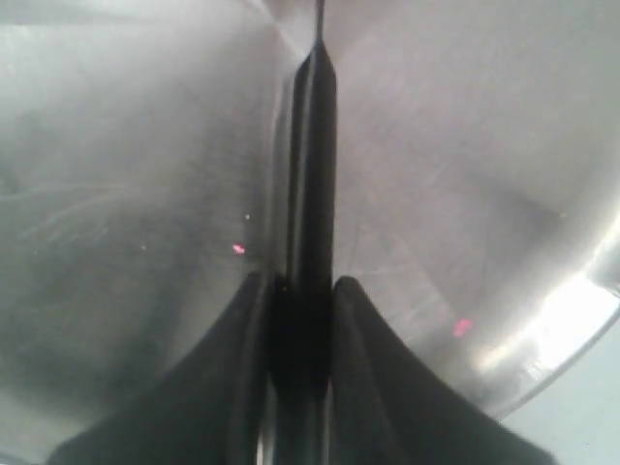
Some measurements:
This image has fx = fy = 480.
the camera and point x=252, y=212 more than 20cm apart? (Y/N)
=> N
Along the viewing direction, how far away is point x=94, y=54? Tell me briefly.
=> It's 11.2cm away.
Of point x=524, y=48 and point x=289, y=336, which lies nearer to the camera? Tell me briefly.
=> Point x=289, y=336 sits closer.
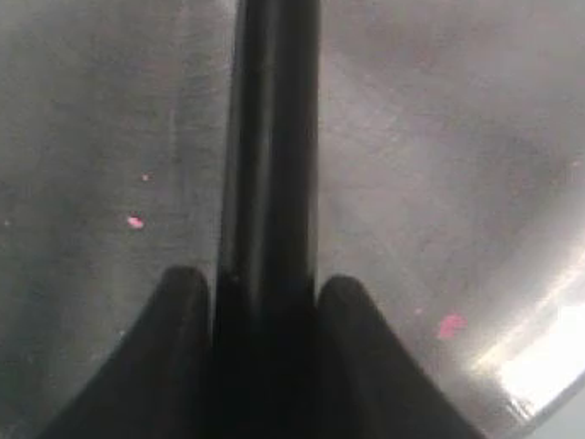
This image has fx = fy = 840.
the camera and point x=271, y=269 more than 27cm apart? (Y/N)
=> N
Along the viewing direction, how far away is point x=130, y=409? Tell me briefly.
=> It's 8.7cm away.
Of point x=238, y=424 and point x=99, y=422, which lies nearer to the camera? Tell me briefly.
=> Point x=99, y=422 sits closer.
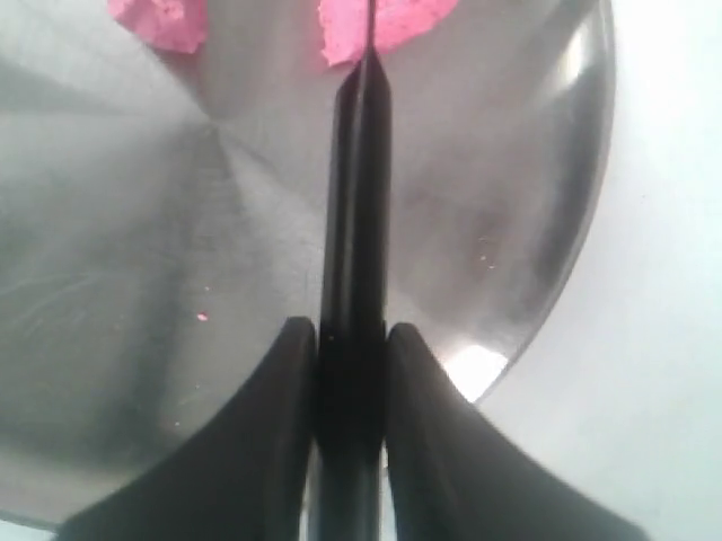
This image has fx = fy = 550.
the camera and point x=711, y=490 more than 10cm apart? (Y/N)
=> Y
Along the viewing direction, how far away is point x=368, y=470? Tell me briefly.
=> It's 11.0cm away.
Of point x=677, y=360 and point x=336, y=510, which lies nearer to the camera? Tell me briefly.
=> Point x=336, y=510 sits closer.
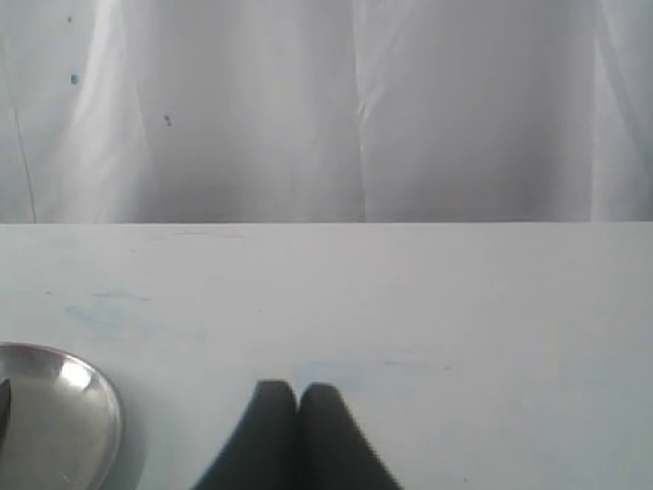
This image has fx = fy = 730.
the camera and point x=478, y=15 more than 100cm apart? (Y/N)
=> N
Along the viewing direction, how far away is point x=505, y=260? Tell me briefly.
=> It's 59.8cm away.
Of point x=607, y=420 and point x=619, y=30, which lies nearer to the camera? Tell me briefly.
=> Point x=607, y=420 sits closer.
